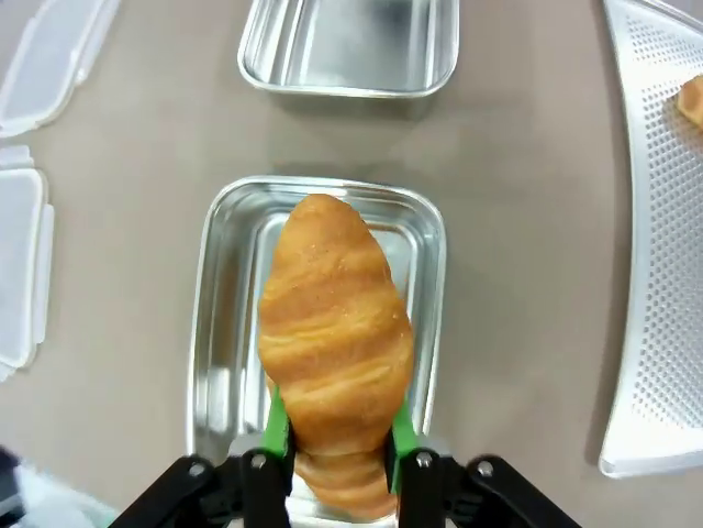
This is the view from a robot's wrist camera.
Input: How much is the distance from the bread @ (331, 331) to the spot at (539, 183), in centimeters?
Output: 18.8 centimeters
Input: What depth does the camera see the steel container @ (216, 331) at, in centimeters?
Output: 22.1 centimeters
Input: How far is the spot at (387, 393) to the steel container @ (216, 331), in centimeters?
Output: 14.0 centimeters
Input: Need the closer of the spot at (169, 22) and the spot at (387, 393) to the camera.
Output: the spot at (387, 393)
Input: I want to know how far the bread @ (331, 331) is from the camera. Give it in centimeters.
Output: 11.3 centimeters
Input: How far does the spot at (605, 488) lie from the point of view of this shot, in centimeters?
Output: 22.9 centimeters
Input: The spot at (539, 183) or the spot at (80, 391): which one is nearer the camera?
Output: the spot at (539, 183)
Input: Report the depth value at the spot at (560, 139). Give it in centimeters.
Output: 22.7 centimeters
